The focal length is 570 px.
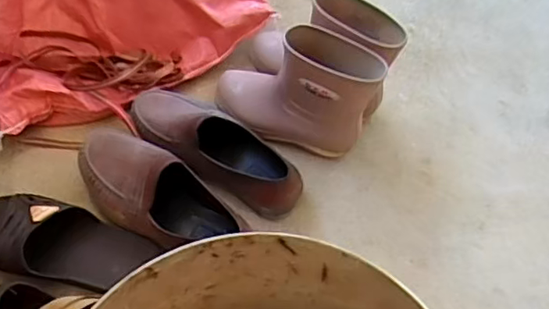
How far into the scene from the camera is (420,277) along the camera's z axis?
2.431ft

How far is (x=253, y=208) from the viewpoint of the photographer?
2.513 ft

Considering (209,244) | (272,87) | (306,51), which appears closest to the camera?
(209,244)

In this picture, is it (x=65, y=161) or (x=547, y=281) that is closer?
(x=547, y=281)

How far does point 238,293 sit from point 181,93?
0.405 metres

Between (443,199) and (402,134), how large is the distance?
0.112m

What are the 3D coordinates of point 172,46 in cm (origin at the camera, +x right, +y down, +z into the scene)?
(-15.5, -16.5, 87.8)

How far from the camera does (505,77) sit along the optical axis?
0.890 metres

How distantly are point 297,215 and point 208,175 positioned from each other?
0.131 meters

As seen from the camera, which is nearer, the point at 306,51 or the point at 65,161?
the point at 306,51

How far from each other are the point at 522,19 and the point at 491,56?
0.108 meters

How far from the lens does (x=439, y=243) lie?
0.765 meters

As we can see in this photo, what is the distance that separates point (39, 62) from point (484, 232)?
693 mm

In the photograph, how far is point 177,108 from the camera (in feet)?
2.748

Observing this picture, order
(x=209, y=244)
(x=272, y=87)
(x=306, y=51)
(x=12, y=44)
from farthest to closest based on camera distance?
(x=12, y=44) > (x=272, y=87) > (x=306, y=51) > (x=209, y=244)

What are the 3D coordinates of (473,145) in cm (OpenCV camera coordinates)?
(29.1, -1.3, 83.8)

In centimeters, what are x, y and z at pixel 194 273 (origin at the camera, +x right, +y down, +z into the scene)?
(-6.7, 10.0, 48.2)

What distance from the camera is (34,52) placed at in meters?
0.876

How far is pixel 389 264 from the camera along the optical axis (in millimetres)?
749

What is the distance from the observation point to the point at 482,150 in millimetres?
835

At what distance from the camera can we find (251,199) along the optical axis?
2.492 feet

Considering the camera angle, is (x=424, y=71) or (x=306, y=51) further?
(x=424, y=71)

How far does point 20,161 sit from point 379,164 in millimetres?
510
